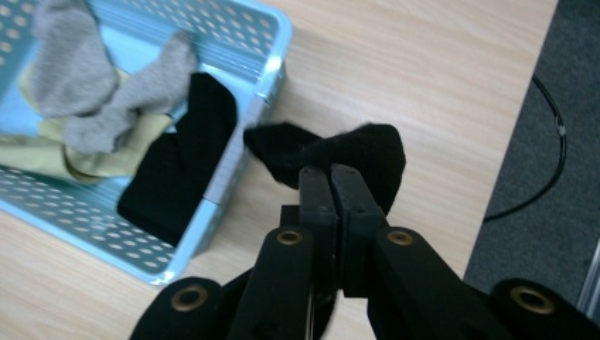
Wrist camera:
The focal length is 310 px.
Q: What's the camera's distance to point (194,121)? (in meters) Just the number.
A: 0.281
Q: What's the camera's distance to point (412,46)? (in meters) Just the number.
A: 0.298
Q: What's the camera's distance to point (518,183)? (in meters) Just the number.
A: 0.890
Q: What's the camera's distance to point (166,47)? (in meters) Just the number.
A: 0.293
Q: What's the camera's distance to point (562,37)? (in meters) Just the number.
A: 0.926
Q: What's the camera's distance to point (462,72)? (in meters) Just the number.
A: 0.291
